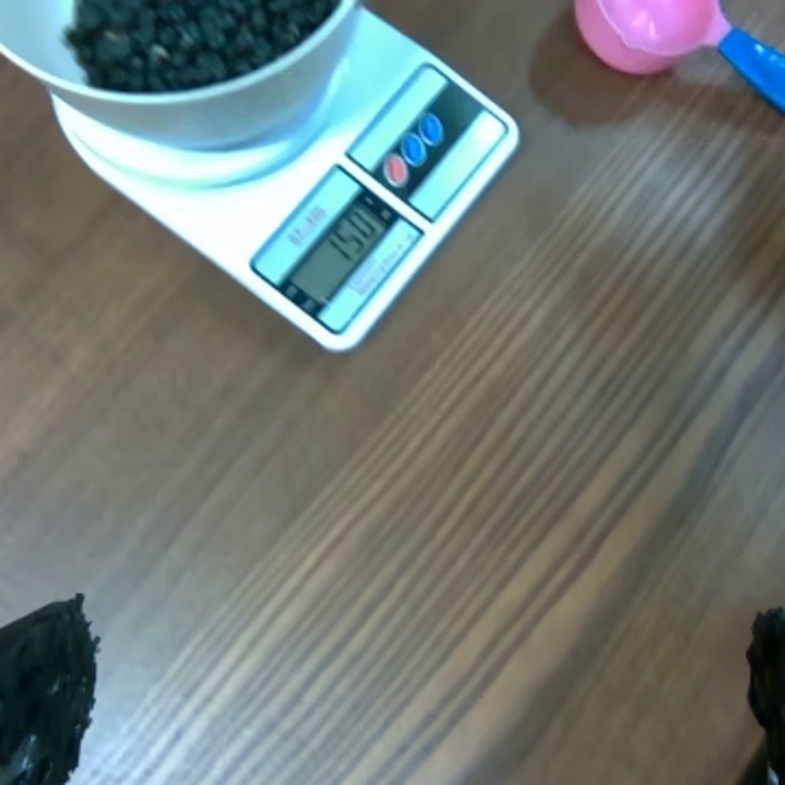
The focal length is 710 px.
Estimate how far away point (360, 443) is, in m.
0.34
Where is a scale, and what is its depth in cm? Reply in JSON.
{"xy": [321, 208], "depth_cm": 33.5}
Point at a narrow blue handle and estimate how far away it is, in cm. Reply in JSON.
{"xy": [773, 75], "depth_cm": 36.5}
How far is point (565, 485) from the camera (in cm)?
33.6
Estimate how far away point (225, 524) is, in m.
0.32
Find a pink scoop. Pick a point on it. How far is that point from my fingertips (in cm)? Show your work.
Where the fingertips would meet: pixel (431, 645), depth ≈ 9.5 cm
Pink scoop: pixel (642, 33), depth ≈ 34.8 cm
Forward = object depth − fingertip depth = 34.8 − 9.5 = 25.3 cm
Right of the fingertips ≈ 10.2 cm
Down from the fingertips ≈ -21.2 cm
Distance = √(forward² + right² + down²) = √(25.3² + 10.2² + (-21.2)²) = 34.5 cm
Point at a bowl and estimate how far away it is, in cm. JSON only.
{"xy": [230, 112], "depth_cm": 27.4}
